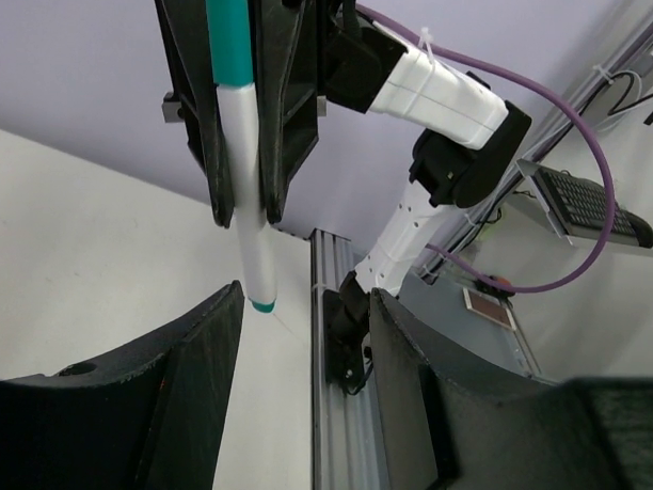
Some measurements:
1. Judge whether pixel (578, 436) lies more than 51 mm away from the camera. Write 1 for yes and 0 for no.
0
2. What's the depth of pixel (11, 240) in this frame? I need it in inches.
The depth is 22.9 in.
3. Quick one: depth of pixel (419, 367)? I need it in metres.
0.080 m or so.
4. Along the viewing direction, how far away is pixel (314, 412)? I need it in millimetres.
Estimated at 614 mm.
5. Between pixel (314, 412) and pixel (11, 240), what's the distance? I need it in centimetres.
Estimated: 50.0 cm.
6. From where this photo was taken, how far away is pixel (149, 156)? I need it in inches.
32.3 in, roughly.
